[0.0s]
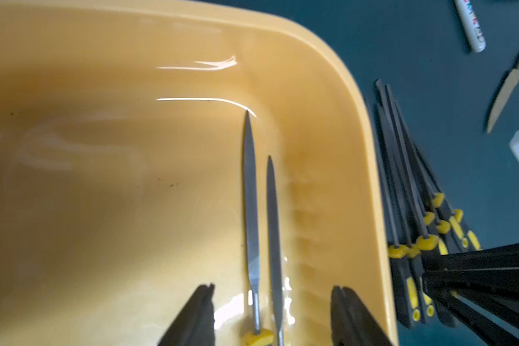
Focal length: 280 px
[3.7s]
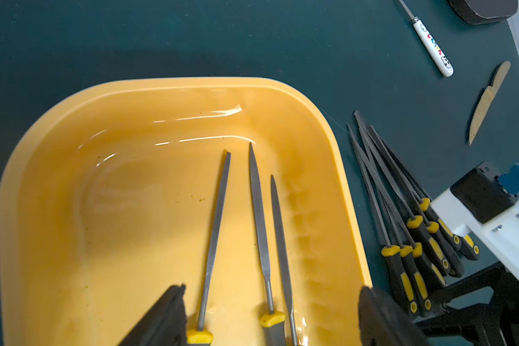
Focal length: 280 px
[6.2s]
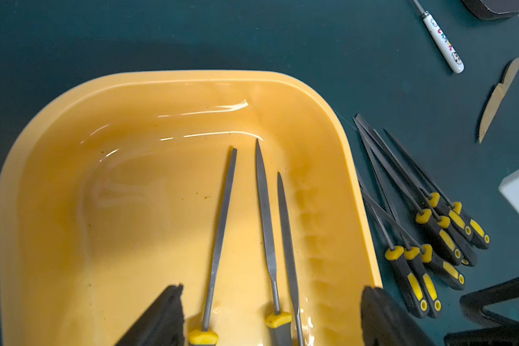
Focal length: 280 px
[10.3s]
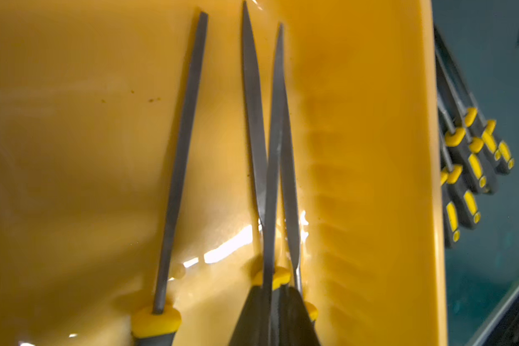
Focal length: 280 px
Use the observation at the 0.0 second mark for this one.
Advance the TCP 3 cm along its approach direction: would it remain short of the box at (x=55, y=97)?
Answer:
Yep.
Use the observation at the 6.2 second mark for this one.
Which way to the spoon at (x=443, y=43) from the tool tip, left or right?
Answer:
Right.
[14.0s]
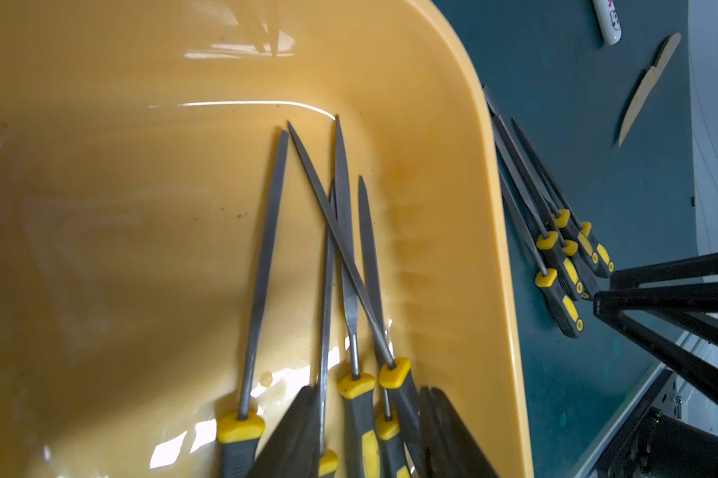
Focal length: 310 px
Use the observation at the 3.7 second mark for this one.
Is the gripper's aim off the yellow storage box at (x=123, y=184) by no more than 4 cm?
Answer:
Nope.
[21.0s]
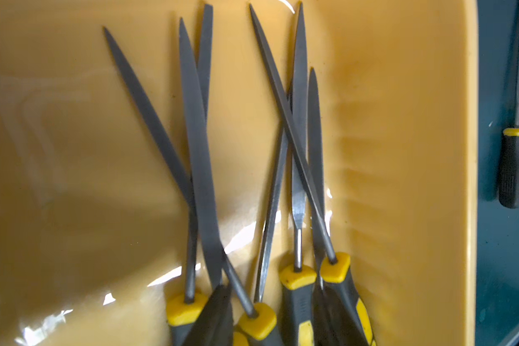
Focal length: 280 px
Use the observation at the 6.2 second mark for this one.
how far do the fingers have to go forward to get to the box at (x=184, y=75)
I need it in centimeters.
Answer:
7.8 cm along the approach axis.
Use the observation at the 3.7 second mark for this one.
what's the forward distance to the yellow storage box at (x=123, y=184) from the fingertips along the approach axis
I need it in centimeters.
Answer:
I'd say 8.2 cm.
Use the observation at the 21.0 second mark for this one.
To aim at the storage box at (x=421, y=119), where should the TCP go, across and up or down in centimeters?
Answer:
Move 5.0 cm to the right and 5.2 cm up.
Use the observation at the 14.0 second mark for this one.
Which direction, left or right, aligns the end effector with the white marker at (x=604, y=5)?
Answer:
Going by the photo, right.
